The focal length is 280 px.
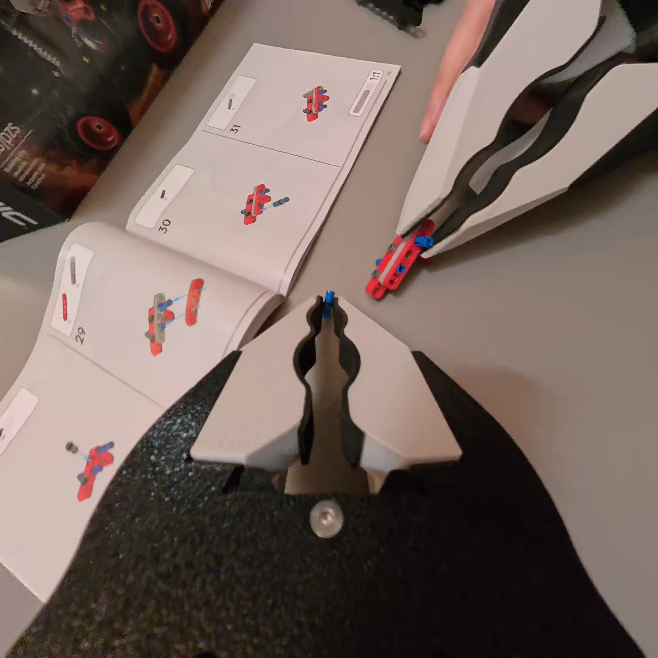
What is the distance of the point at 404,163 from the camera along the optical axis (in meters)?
0.184

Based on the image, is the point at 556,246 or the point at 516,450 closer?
the point at 516,450

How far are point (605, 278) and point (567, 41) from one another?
0.364 feet

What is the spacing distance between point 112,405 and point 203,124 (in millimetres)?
208

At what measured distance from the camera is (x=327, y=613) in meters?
0.040

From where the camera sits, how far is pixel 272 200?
18.3 cm

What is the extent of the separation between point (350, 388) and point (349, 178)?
0.517ft

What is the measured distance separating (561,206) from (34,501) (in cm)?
33.8

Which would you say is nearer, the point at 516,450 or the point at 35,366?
the point at 516,450

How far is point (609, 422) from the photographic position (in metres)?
0.130

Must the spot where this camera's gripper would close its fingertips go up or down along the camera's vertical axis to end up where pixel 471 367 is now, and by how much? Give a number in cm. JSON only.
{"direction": "down", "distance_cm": 3.5}

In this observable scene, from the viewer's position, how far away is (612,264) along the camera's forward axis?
15.0cm

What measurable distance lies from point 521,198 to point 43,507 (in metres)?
0.282

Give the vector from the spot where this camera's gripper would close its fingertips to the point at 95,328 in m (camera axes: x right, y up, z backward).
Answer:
(-0.133, -0.014, -0.005)

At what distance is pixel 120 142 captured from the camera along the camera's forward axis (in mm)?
215

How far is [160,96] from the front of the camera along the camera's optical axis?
0.227 metres

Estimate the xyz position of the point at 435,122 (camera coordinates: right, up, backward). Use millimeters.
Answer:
(55, 107, -143)

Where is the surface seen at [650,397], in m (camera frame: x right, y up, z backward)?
(0.153, -0.032, -0.131)

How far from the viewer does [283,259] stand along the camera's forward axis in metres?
0.166

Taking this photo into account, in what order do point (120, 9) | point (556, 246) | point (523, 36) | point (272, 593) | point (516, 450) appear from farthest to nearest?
point (120, 9), point (556, 246), point (523, 36), point (516, 450), point (272, 593)

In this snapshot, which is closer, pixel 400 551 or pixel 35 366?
pixel 400 551

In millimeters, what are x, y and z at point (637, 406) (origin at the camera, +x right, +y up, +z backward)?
(146, -37, -131)

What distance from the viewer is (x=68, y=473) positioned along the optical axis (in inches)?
5.93

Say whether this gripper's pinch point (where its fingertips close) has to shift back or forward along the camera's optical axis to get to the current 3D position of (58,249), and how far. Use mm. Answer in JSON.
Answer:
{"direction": "forward", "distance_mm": 43}

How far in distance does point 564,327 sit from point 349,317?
118 mm

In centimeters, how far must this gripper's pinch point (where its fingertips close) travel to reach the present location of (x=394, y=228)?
6.6

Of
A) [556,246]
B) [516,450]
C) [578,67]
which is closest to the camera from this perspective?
[516,450]
